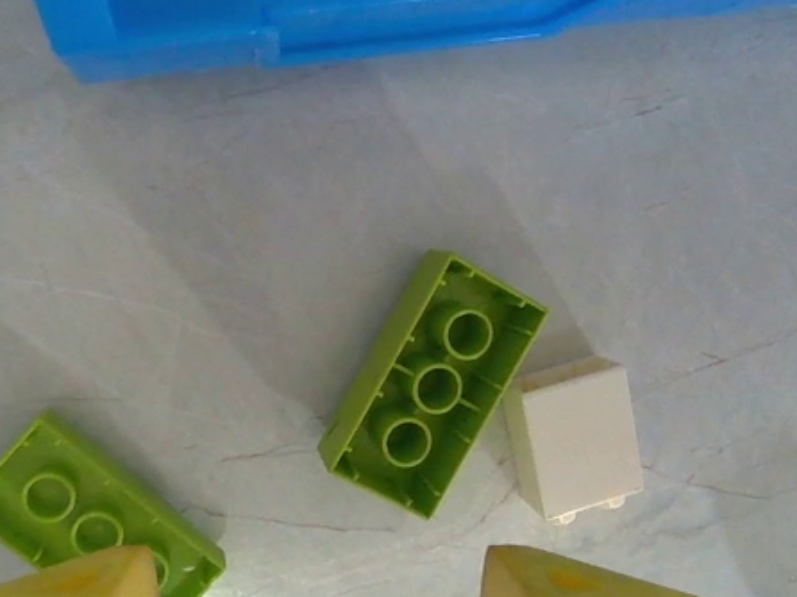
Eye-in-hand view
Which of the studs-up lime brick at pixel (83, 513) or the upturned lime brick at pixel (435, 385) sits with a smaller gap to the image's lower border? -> the studs-up lime brick
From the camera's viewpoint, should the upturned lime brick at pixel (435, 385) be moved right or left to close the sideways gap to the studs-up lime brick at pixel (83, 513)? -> left
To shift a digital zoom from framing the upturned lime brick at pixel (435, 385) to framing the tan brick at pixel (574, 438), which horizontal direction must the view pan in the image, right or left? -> right
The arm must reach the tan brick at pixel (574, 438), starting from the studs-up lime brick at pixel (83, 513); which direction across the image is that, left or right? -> right
